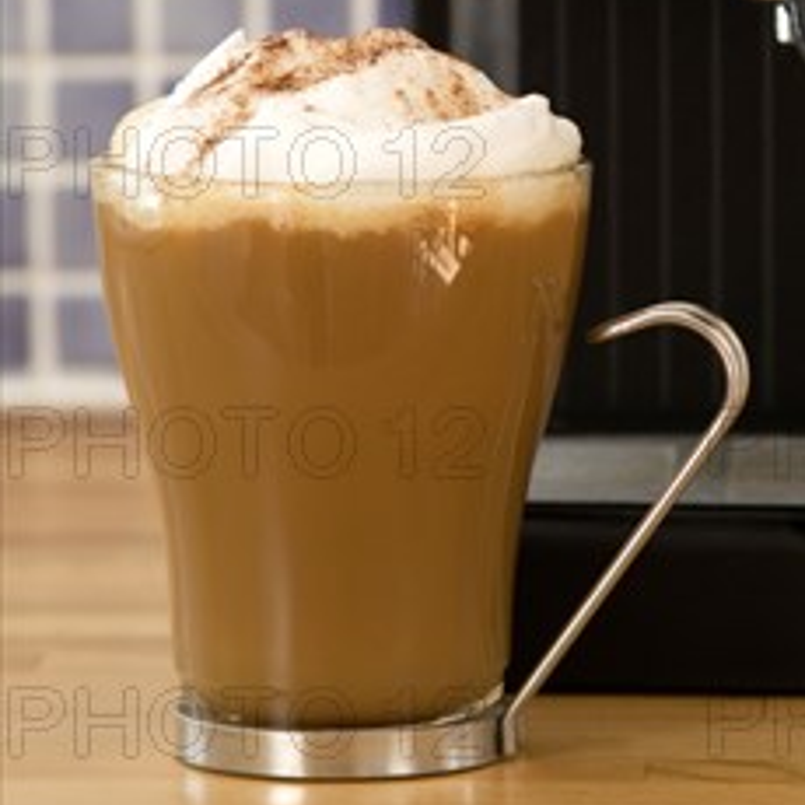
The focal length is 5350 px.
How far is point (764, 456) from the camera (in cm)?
105.4
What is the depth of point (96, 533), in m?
1.141
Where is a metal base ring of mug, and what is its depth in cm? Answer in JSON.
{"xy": [344, 747], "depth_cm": 96.1}
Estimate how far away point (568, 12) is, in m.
1.070
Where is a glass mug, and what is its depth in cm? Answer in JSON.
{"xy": [358, 453], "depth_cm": 95.6}
